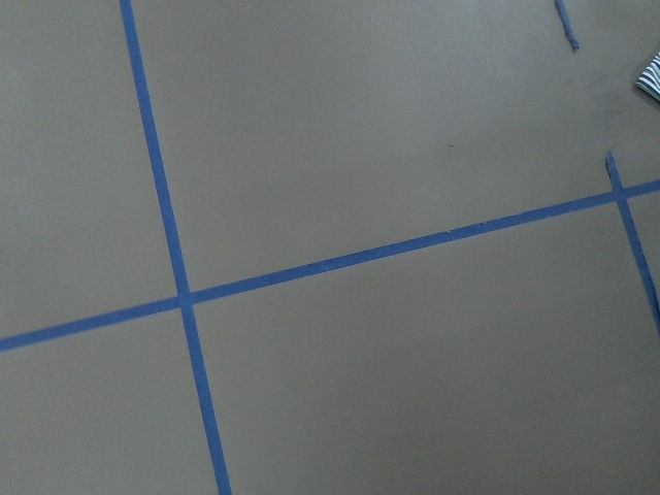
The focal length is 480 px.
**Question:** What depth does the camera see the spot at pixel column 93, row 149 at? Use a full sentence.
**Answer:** In camera coordinates, the spot at pixel column 93, row 149 has a depth of 41.5 cm.

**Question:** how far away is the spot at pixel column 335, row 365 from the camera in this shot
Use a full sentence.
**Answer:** The spot at pixel column 335, row 365 appears at a camera distance of 40.6 cm.

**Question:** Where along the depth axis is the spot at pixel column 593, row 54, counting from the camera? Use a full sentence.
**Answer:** The spot at pixel column 593, row 54 has a depth from the camera of 46.2 cm.

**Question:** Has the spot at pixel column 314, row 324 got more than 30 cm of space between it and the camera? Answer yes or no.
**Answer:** yes

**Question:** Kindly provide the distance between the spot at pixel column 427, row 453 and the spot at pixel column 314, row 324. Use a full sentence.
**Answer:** The direct distance between the spot at pixel column 427, row 453 and the spot at pixel column 314, row 324 works out to 14.4 cm.

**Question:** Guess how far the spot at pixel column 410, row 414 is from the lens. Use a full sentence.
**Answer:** The scene depth at the spot at pixel column 410, row 414 is 40.5 cm.

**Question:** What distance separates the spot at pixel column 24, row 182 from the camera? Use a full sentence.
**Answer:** The spot at pixel column 24, row 182 appears at a camera distance of 40.7 cm.

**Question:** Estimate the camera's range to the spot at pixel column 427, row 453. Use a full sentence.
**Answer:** From the lens, the spot at pixel column 427, row 453 is about 40.2 cm away.

